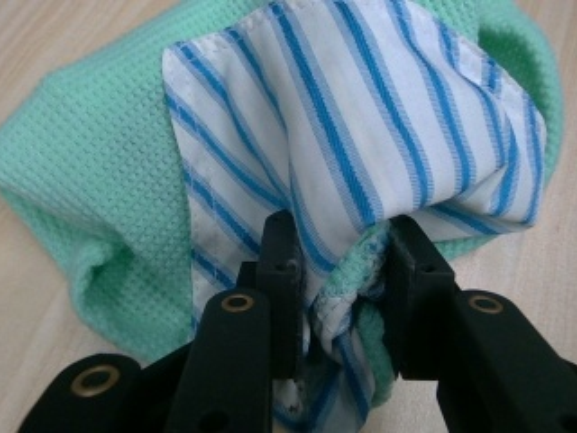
Comparing pixel (56, 332) and pixel (482, 331), the smaller distance from the camera belongs to pixel (482, 331).
Pixel (157, 192) lies at roughly 0.098 meters from the camera.
The depth of pixel (558, 251) is 0.123 meters.
From the lens, pixel (264, 219) is about 0.100 meters away.
Pixel (246, 148) has a depth from the camera of 0.097 meters.
The segment joining pixel (56, 332) and pixel (482, 331) has a length of 0.111 meters.
Measured from the camera, pixel (6, 363) is 0.111 meters away.
